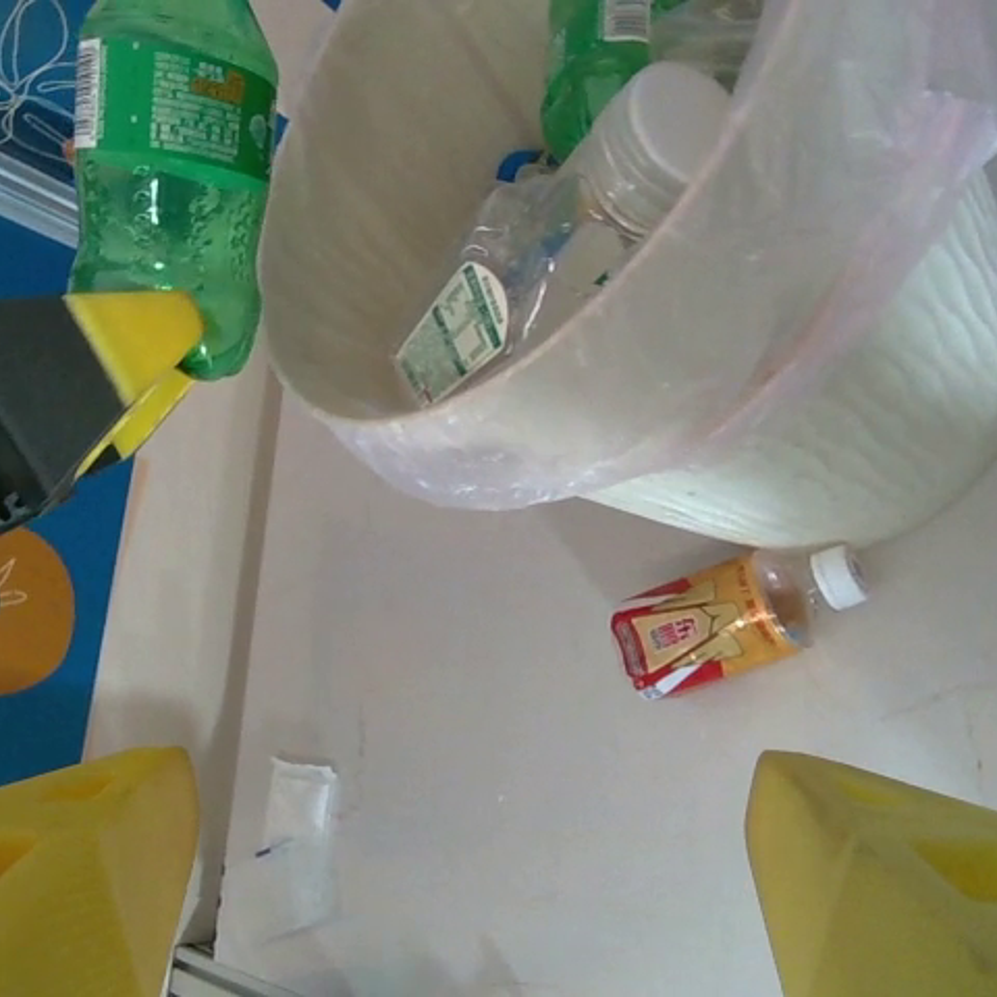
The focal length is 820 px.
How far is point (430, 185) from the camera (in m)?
0.421
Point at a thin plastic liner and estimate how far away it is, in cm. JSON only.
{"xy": [865, 123], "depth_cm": 20.1}
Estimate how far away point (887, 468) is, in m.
0.347
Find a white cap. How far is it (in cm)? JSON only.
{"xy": [836, 572], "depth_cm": 40.2}
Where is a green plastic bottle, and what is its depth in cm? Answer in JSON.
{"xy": [177, 73], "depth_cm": 24.1}
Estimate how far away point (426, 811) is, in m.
0.614
